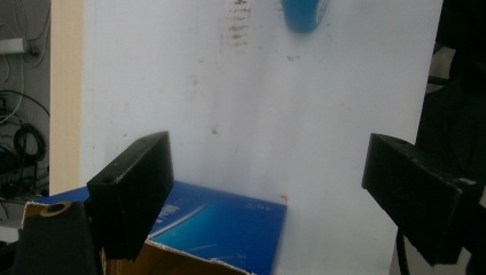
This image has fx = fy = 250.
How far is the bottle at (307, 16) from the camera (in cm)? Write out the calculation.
True span ≈ 4.3 cm
Opposite edges: (284, 16), (322, 16)
Apparent span = 322 - 284 = 38 px
Depth = focal length * true span / apparent span = 250 * 4.3 / 38 = 28.3 cm
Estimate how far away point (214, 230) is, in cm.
24.8
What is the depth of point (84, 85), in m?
0.413
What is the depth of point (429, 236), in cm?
7.0
